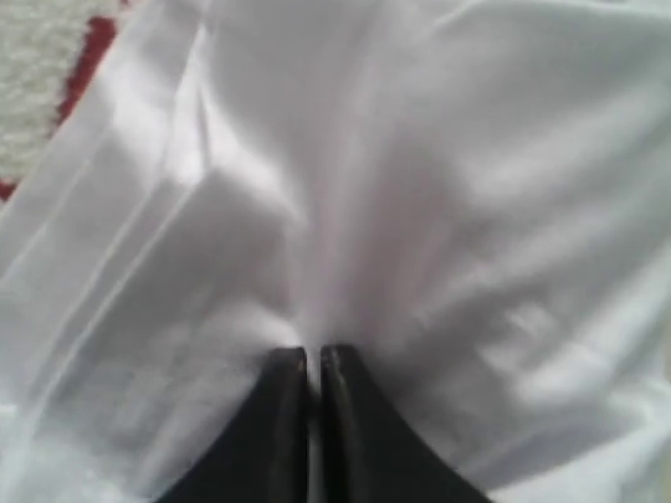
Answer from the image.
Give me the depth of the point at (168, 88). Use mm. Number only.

131

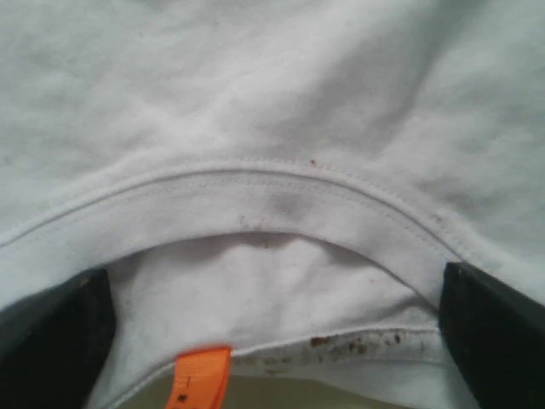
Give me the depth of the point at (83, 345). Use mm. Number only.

103

